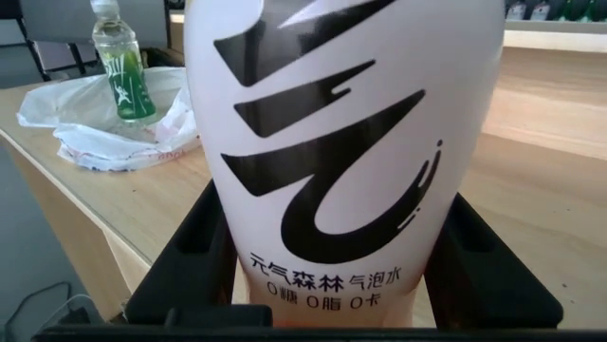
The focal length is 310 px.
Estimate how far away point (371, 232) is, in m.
0.07
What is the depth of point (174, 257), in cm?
7.8
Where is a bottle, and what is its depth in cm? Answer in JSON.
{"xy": [342, 123], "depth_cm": 5.5}
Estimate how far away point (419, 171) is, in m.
0.06
